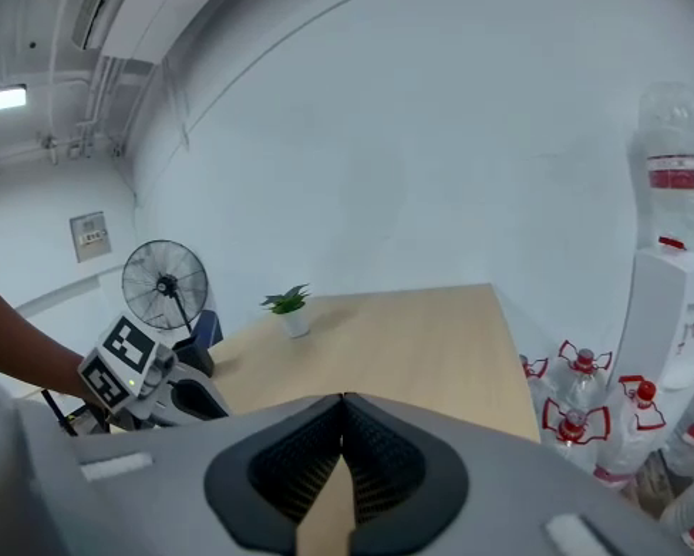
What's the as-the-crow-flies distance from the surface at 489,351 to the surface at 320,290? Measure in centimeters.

87.5

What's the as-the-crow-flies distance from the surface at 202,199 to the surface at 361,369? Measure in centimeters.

167.3

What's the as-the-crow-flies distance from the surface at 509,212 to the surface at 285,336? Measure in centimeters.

92.5

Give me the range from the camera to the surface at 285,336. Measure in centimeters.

74.4

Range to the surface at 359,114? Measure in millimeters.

786

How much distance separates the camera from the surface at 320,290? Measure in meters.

1.143

